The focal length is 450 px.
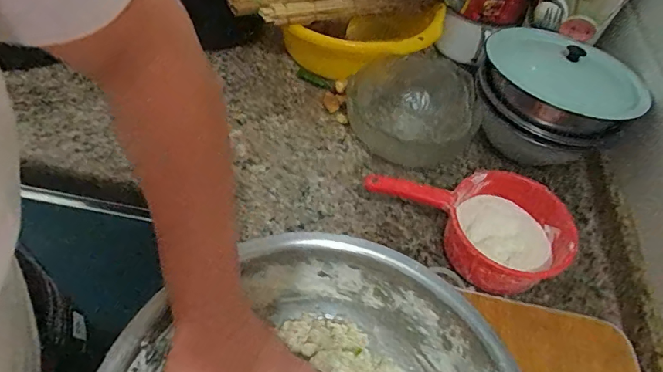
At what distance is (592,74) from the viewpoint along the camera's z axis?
621 millimetres

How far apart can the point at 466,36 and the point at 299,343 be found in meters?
0.617

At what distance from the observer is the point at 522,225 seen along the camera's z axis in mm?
581

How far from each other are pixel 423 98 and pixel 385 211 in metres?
0.235

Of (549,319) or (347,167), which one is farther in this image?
(347,167)

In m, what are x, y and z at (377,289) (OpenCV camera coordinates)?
(0.047, 0.106, 0.469)

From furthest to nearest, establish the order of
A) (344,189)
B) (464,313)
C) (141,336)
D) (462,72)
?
(462,72), (344,189), (464,313), (141,336)

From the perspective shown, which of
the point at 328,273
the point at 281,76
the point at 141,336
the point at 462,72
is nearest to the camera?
the point at 141,336

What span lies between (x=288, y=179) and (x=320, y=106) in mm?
158

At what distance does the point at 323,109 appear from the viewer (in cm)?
73.3

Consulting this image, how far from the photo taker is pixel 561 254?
546 millimetres

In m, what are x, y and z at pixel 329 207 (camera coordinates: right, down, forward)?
(-0.003, 0.029, 0.613)

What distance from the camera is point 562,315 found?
549mm

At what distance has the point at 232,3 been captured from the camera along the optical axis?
672mm

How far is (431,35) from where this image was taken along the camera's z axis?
715 mm

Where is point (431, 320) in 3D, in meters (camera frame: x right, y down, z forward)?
(0.097, 0.131, 0.445)

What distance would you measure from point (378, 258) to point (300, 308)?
104 mm

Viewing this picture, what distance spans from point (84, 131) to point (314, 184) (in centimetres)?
34.6

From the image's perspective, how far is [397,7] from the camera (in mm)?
750

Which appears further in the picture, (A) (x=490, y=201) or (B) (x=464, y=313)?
(A) (x=490, y=201)

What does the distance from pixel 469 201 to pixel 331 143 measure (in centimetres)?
22.4

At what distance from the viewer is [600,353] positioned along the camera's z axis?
20.50 inches

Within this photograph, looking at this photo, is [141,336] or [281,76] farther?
[281,76]
